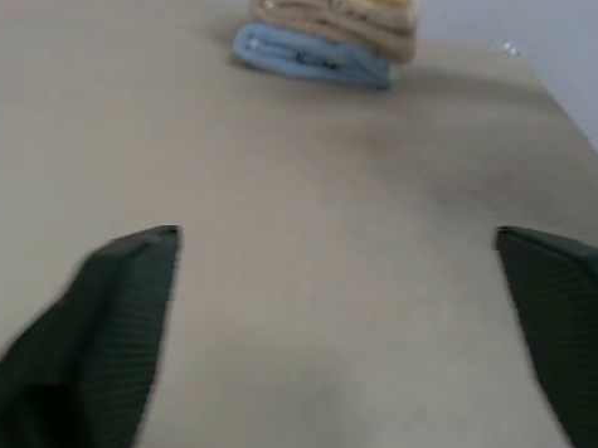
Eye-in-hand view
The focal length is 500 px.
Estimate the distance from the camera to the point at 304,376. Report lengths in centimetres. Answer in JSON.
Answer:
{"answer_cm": 17.1}
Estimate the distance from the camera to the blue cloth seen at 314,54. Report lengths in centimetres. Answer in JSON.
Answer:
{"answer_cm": 42.7}
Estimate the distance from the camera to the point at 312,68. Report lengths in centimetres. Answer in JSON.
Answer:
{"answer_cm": 43.7}
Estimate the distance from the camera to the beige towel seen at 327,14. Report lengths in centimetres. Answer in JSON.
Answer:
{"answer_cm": 41.0}
